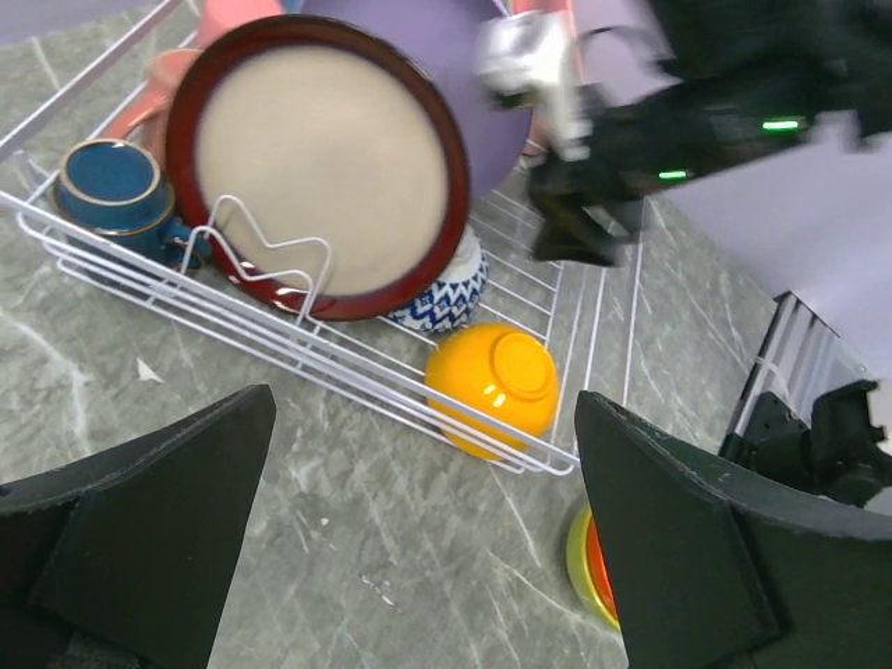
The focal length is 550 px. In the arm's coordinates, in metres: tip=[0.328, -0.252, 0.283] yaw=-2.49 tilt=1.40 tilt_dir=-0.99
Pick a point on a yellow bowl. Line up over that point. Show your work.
Yellow bowl: pixel (494, 368)
Going straight down, the gripper lands at: (287, 541)
Error right in the picture: about 0.117 m
Error up in the picture: about 0.116 m
Picture right, in the arm's axes = (cos(yaw), sin(yaw)) = (cos(-2.49), sin(-2.49)) = (-0.795, -0.606)
Picture up, in the arm's axes = (-sin(yaw), cos(yaw)) = (0.606, -0.795)
Move = error right * picture right + error up * picture up = 0.117 * (-0.795, -0.606) + 0.116 * (0.606, -0.795) = (-0.023, -0.163) m
Target = tip + move = (0.328, -0.252) + (-0.023, -0.163) = (0.305, -0.415) m
Distance to move = sqrt((-0.023)^2 + (-0.163)^2) = 0.165 m
Lined up to begin with (within 0.02 m)? 0.165 >= 0.02, so no
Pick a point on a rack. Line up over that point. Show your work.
Rack: pixel (567, 291)
Going straight down, the gripper lands at: (287, 541)
Error right in the picture: about 0.246 m
Error up in the picture: about 0.263 m
Picture right, in the arm's axes = (cos(yaw), sin(yaw)) = (cos(-2.49), sin(-2.49)) = (-0.795, -0.606)
Picture up, in the arm's axes = (-sin(yaw), cos(yaw)) = (0.606, -0.795)
Move = error right * picture right + error up * picture up = 0.246 * (-0.795, -0.606) + 0.263 * (0.606, -0.795) = (-0.036, -0.358) m
Target = tip + move = (0.328, -0.252) + (-0.036, -0.358) = (0.292, -0.610) m
Distance to move = sqrt((-0.036)^2 + (-0.358)^2) = 0.360 m
Lined up to begin with (within 0.02 m)? 0.360 >= 0.02, so no
